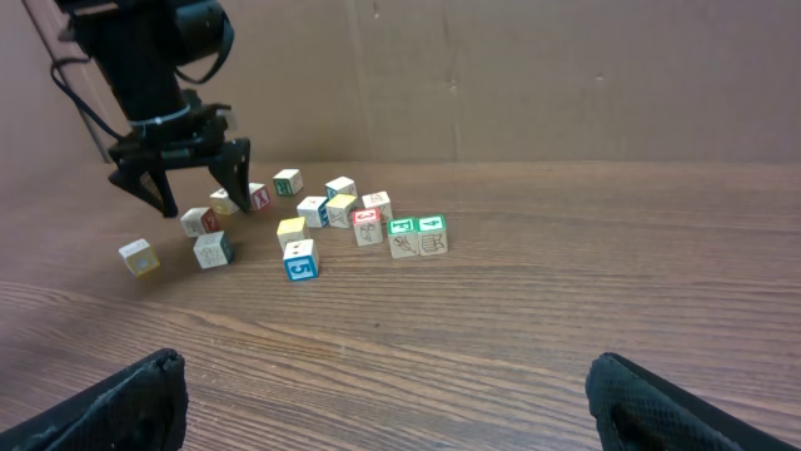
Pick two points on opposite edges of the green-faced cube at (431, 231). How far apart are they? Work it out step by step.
True size ≈ 3.8 cm
Endpoints: (430, 217), (434, 253)
Size in the image = √((434 − 430)² + (253 − 217)²) = 36 px
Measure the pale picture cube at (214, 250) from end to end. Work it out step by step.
True size ≈ 3.9 cm
Endpoints: (195, 255), (230, 246)
Size in the image = √((230 − 195)² + (255 − 246)²) = 36 px
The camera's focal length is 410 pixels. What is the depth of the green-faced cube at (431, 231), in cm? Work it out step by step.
Depth = focal length × true size ÷ size in the image = 410 × 3.8 ÷ 36 = 43.3 cm
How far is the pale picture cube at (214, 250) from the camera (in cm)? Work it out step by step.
Depth = focal length × true size ÷ size in the image = 410 × 3.9 ÷ 36 = 44.4 cm
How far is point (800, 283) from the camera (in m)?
0.325
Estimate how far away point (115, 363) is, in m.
0.360
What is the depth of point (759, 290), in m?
0.325
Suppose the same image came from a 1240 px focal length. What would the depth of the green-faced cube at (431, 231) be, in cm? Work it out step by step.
Depth = focal length × true size ÷ size in the image = 1240 × 3.8 ÷ 36 = 130.9 cm
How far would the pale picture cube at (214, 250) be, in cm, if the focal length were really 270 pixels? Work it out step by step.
Depth = focal length × true size ÷ size in the image = 270 × 3.9 ÷ 36 = 29.2 cm
